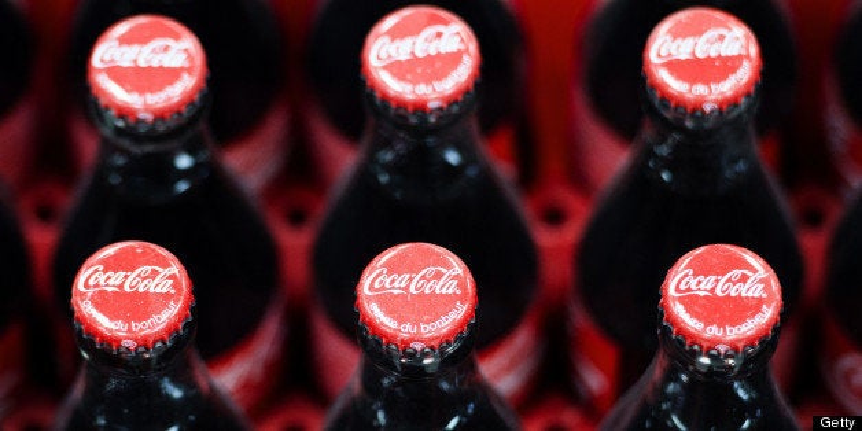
**Question:** Depth to the red bottle cap at (420, 58), please.
**Answer:** Roughly 0.648 m

**Question:** I'm curious how wide the red bottle cap at (420, 58) is.
**Answer:** Roughly 0.032 m

